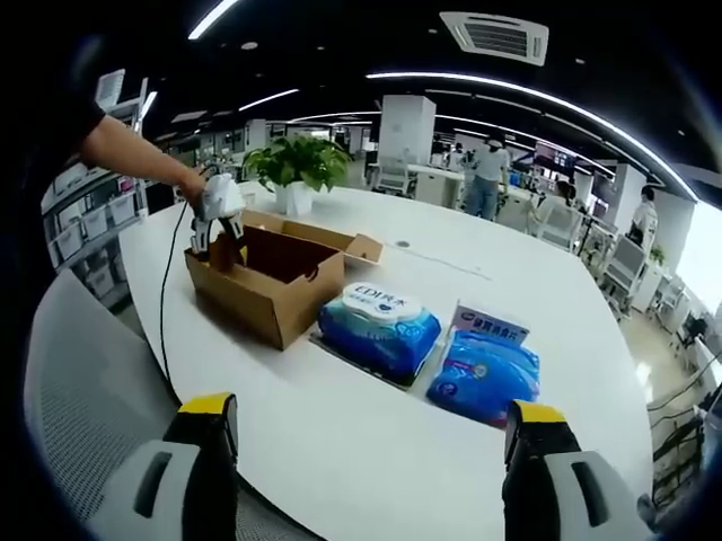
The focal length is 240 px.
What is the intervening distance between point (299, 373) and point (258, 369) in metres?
0.056

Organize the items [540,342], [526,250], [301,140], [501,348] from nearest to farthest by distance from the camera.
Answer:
[501,348]
[540,342]
[301,140]
[526,250]

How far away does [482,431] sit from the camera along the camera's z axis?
21.9cm

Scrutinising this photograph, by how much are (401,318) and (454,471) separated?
0.613 feet

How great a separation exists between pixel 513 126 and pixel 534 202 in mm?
3664

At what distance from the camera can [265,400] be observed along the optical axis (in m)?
0.237

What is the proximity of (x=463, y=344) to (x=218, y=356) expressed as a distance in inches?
12.77

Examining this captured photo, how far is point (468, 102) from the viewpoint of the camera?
154.65 inches

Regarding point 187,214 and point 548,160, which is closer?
point 187,214

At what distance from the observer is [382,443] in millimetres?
210

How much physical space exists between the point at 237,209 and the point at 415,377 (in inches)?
14.72

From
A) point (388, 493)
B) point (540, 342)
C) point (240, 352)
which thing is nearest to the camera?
point (388, 493)

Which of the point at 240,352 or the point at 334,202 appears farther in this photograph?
the point at 334,202

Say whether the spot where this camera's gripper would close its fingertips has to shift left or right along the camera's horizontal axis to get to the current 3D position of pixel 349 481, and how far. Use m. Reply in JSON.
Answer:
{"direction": "left", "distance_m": 0.034}

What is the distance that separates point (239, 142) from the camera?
4.681 m

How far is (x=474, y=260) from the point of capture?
0.596 meters

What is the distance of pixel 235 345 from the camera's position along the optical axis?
299mm

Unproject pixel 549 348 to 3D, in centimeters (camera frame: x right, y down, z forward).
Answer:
(31.6, 10.4, 33.1)

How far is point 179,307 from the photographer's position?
0.347 metres

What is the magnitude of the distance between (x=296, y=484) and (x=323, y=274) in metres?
0.270

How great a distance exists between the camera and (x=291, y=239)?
0.407 metres

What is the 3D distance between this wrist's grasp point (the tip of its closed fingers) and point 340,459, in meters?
0.136

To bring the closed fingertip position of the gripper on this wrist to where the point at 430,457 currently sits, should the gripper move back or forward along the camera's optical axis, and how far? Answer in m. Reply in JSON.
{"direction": "forward", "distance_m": 0.069}

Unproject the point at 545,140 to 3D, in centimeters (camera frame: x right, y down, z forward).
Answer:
(431.8, -376.9, 388.5)

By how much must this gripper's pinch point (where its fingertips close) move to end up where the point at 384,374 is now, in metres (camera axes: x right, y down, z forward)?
(0.003, 0.050, 0.159)

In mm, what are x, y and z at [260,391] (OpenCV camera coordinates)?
(-135, 122, 245)

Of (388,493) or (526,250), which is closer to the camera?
(388,493)
